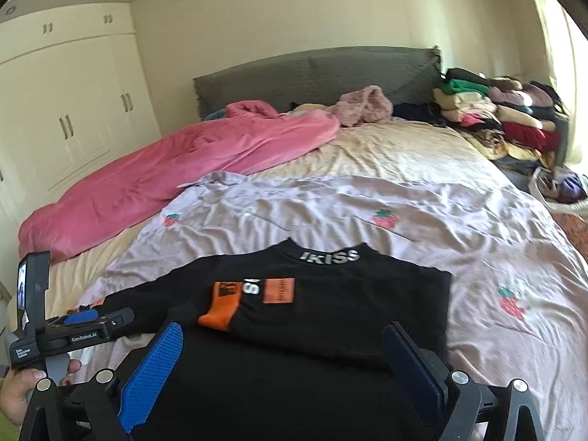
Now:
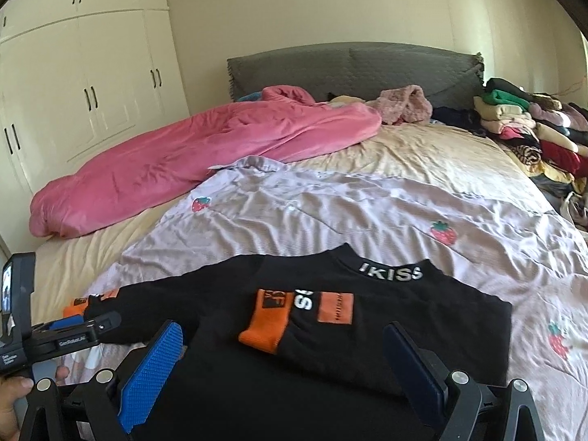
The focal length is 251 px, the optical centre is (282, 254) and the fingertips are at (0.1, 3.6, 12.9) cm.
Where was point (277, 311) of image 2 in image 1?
[230, 297]
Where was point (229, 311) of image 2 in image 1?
[192, 302]
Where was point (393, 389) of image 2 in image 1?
[327, 352]
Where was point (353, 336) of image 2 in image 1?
[293, 312]
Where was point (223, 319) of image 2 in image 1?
[188, 308]
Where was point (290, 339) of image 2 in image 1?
[240, 318]
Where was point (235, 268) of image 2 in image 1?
[197, 268]
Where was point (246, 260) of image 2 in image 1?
[207, 261]
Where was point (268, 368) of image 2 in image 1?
[227, 344]
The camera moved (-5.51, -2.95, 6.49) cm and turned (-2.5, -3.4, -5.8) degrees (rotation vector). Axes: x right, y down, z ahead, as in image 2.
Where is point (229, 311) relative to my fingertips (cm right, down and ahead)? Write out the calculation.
Match in image 1: (192, 302)
Lens distortion: small
With the camera's turn undone = (192, 302) rotated by (2.5, 3.4, 5.8) degrees = (205, 282)
Disparity in y = 282 − 311 = -29 px
Pixels from centre = 282 − 254 = 28 px
Depth = (focal length × move down − pixels from centre × move ahead) / disparity = (251 × (-2.95) − 28 × 6.49) / (-29) = (-740.45 − 181.72) / (-29) = -922.17 / (-29) = 31.8 cm
Right of the camera ≈ -7.0 cm
Down from the camera ≈ 7.4 cm
From the fingertips = (right, down, depth) − fingertips = (-7.0, 7.4, 31.8) − (0.1, 3.6, 12.9) = (-7.1, 3.8, 18.9) cm
Would closing now pinch that exact spot? no
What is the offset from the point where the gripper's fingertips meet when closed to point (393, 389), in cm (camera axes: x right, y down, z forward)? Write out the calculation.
Match in image 1: (327, 352)
Lens distortion: too large to triangulate
Depth ≈ 20.5 cm
Right of the camera ≈ 11.1 cm
Down from the camera ≈ 13.5 cm
From the fingertips = (right, down, depth) − fingertips = (11.1, 13.5, 20.5) − (0.1, 3.6, 12.9) = (11.0, 9.9, 7.6) cm
Would closing now pinch that exact spot? no
